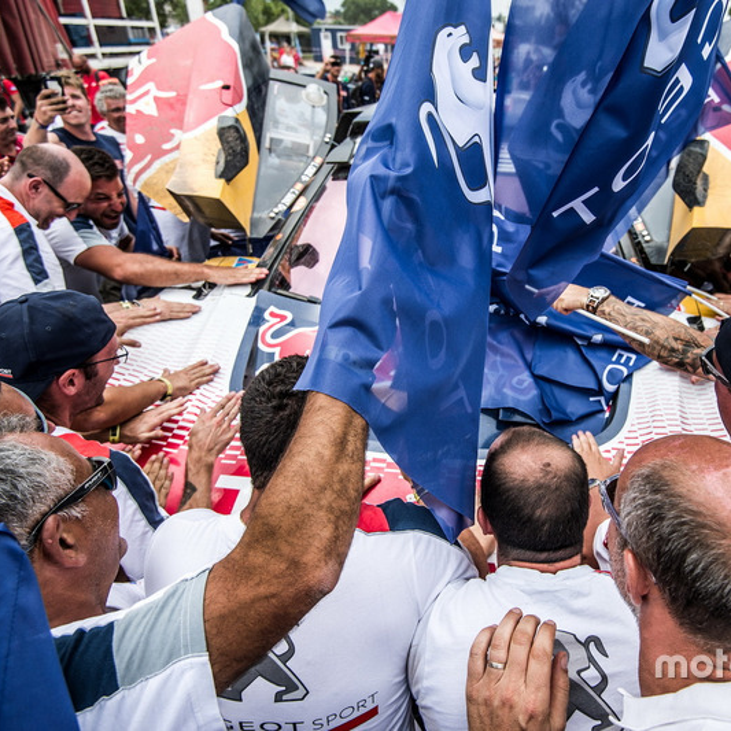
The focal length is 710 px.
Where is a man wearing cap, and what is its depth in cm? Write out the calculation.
Pixel: (70, 387)
Edge pixels: (26, 296), (144, 565)
Size in the image = √((144 − 26)² + (565 − 296)²) = 294 px
Actual size ≈ 54.7 cm
Distance = focal length × actual size ÷ size in the image = 710 × 54.7 ÷ 294 = 132.1 cm
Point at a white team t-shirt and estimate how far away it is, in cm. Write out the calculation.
Pixel: (338, 627)
Edge pixels: (148, 589), (475, 575)
Size in the image = √((475 − 148)² + (589 − 575)²) = 327 px
Actual size ≈ 41.8 cm
Distance = focal length × actual size ÷ size in the image = 710 × 41.8 ÷ 327 = 90.8 cm
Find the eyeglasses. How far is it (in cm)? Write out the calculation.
Pixel: (78, 493)
Edge pixels: (26, 543), (113, 464)
Size in the image = √((113 − 26)² + (543 − 464)²) = 118 px
Actual size ≈ 14.5 cm
Distance = focal length × actual size ÷ size in the image = 710 × 14.5 ÷ 118 = 87.2 cm
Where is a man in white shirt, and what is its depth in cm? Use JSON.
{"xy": [691, 597], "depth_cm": 70.1}
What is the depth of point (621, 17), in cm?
110.3
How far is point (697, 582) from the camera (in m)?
0.69
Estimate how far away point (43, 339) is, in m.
1.30
